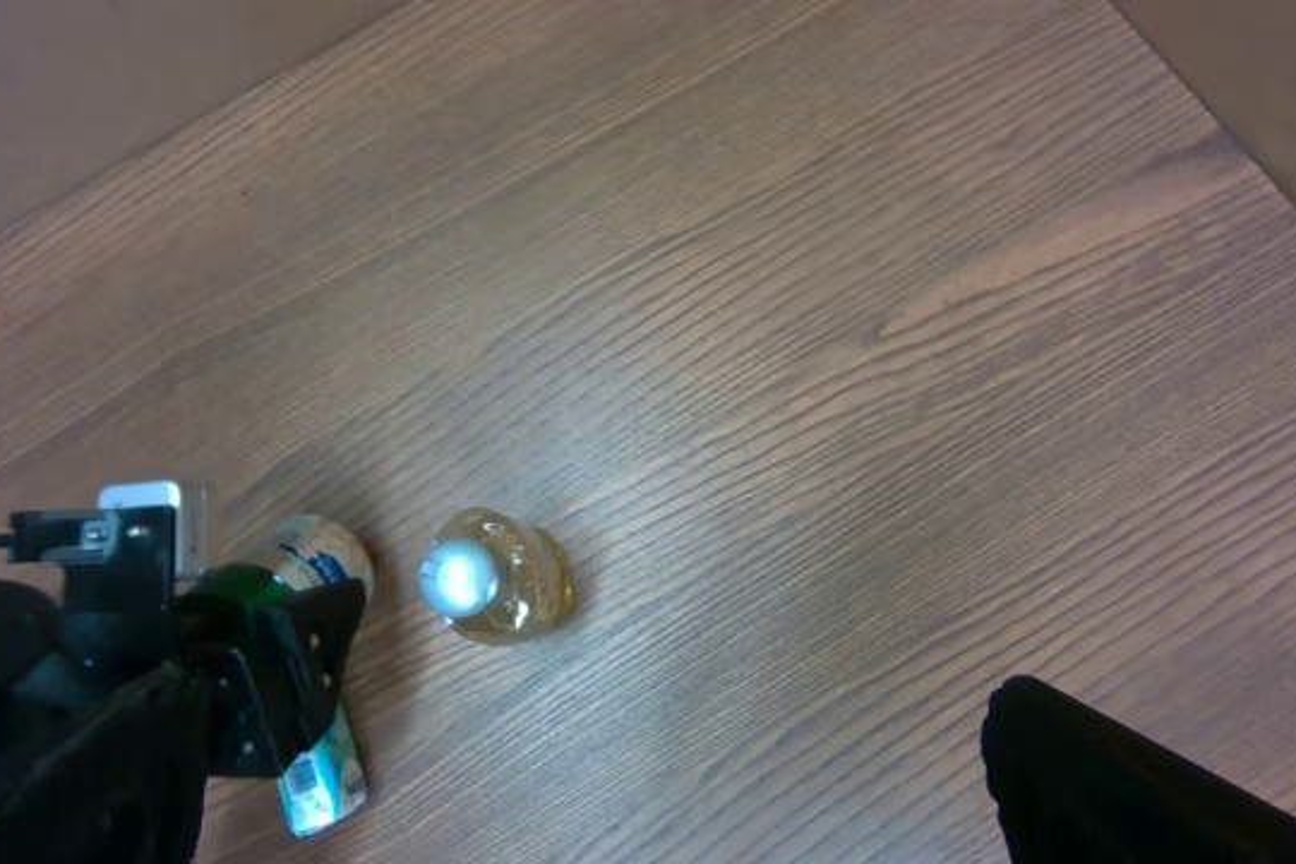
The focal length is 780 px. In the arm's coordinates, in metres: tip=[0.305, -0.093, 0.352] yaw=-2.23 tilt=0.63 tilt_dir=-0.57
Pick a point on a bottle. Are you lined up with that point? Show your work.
Bottle: pixel (495, 579)
Going straight down, the gripper lands at: (657, 614)
Error right in the image ≈ -0.075 m
Error up in the image ≈ 0.019 m
Image right, in the arm's axes = (cos(yaw), sin(yaw)) = (cos(-2.23), sin(-2.23)) = (-0.612, -0.790)
Image up, in the arm's axes = (-sin(yaw), cos(yaw)) = (0.790, -0.612)
Move = error right × image right + error up × image up = -0.075 × (-0.612, -0.790) + 0.019 × (0.790, -0.612) = (0.061, 0.048) m
Goal = tip + move = (0.305, -0.093) + (0.061, 0.048) = (0.366, -0.045) m
Length of the move = √(0.061² + 0.048²) = 0.078 m
Lined up (within 0.02 m)? 0.078 ≥ 0.02, so no
